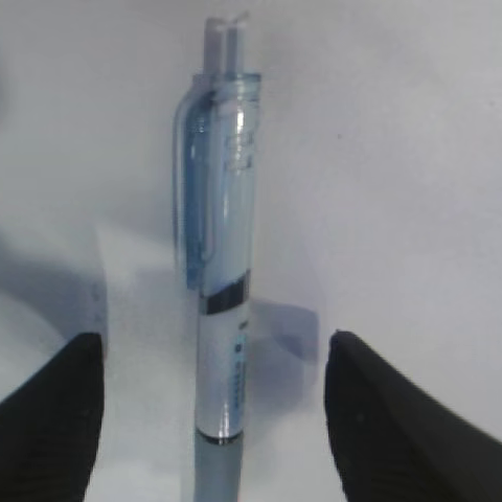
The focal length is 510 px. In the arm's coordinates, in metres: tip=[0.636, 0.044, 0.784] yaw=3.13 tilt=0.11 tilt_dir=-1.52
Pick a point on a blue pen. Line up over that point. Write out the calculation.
Blue pen: at (217, 117)
Where the gripper would land: (214, 369)
Offset right in the picture: about 0.000 m
Offset up in the picture: about 0.058 m
Picture right, in the arm's axes = (cos(yaw), sin(yaw)) = (cos(3.13), sin(3.13)) = (-1.000, 0.012)
Picture up, in the arm's axes = (-sin(yaw), cos(yaw)) = (-0.012, -1.000)
Move = offset right * picture right + offset up * picture up = 0.000 * (-1.000, 0.012) + 0.058 * (-0.012, -1.000) = (-0.001, -0.058) m
New position = tip + move = (0.636, 0.044) + (-0.001, -0.058) = (0.635, -0.014) m
Distance to move = sqrt((-0.001)^2 + (-0.058)^2) = 0.058 m
Lined up before the move (within 0.02 m)? 0.058 >= 0.02, so no
